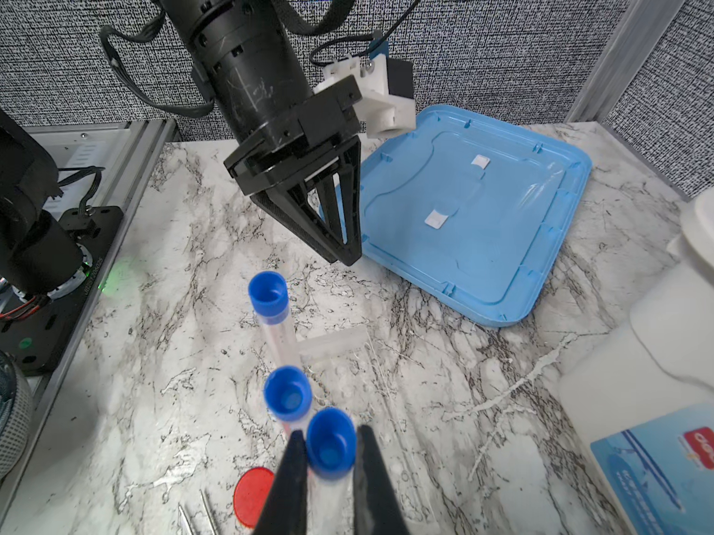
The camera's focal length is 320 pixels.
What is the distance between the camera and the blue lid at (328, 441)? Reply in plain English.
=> Relative to the camera, the blue lid at (328, 441) sits at a depth of 9 centimetres.
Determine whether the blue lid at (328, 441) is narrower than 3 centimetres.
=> yes
